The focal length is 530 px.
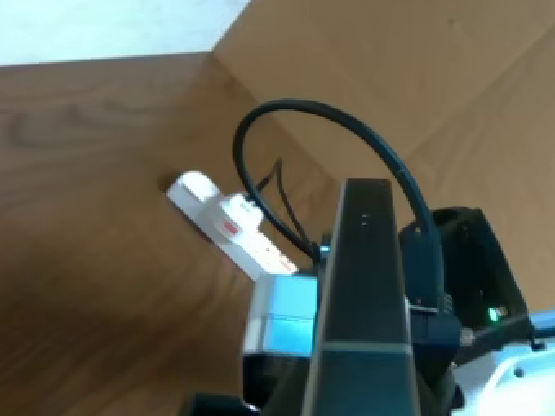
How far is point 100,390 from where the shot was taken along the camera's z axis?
434mm

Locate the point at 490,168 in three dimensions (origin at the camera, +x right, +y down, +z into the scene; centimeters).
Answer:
(39.0, -7.2, 92.3)

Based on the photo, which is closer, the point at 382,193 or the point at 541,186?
the point at 382,193

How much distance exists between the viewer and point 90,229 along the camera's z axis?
542 mm

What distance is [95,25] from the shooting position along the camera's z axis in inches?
27.01

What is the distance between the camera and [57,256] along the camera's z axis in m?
0.494

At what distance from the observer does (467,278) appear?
0.226 metres

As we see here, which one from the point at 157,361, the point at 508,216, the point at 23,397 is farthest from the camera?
the point at 508,216

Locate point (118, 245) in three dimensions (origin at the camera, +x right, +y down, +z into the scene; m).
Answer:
(-0.153, 0.037, 0.551)

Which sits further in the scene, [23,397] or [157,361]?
[157,361]

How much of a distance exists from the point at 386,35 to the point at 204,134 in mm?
368

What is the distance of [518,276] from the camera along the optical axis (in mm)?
971

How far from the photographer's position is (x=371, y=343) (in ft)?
0.274

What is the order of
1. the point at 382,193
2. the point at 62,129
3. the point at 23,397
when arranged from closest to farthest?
the point at 382,193 → the point at 23,397 → the point at 62,129

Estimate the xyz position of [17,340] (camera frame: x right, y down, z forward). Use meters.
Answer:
(-0.187, 0.097, 0.420)

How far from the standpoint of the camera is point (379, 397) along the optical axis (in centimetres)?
7.3

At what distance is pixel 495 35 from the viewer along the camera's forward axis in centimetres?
84.2

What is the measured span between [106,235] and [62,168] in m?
0.086

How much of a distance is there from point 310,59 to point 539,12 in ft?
1.332

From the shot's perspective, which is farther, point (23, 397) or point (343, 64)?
point (343, 64)

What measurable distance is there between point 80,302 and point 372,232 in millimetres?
414

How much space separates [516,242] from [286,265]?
51.8cm

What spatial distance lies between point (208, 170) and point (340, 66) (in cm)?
36.2
